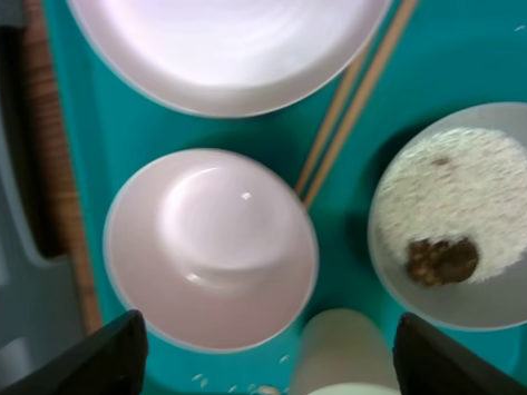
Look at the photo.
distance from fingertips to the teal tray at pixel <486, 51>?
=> roughly 20.4 cm
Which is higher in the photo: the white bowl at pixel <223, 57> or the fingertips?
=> the white bowl at pixel <223, 57>
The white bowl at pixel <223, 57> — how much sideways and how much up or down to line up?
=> left: 2.8 cm; up: 5.8 cm
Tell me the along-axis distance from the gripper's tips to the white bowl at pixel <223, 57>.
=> roughly 16.1 cm
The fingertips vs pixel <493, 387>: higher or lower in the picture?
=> higher
